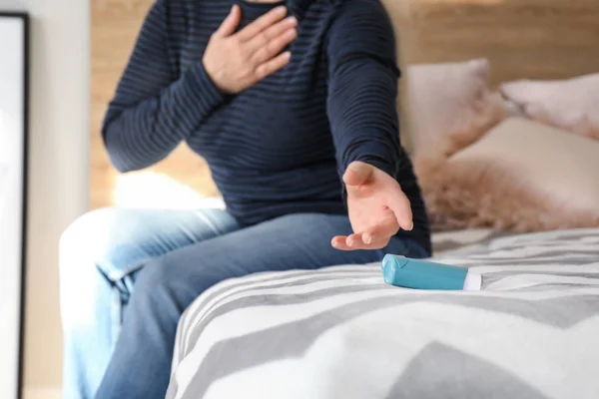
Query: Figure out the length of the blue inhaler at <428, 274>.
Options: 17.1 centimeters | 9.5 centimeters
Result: 9.5 centimeters
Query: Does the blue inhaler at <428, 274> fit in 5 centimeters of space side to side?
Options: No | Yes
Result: Yes
